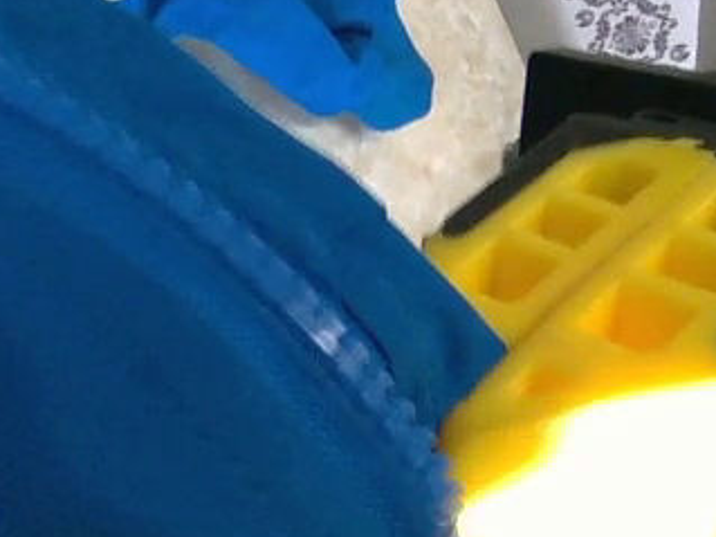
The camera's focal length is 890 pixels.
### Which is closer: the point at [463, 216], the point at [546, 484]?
The point at [546, 484]

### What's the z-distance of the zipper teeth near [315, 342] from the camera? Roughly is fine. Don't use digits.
Three inches

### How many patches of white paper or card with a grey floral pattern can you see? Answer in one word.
One

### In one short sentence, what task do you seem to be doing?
I seem to be handling a blue fabric item with a zipper.

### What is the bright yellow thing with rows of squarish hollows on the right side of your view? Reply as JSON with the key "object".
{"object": "ribbed yellow gripper finger"}

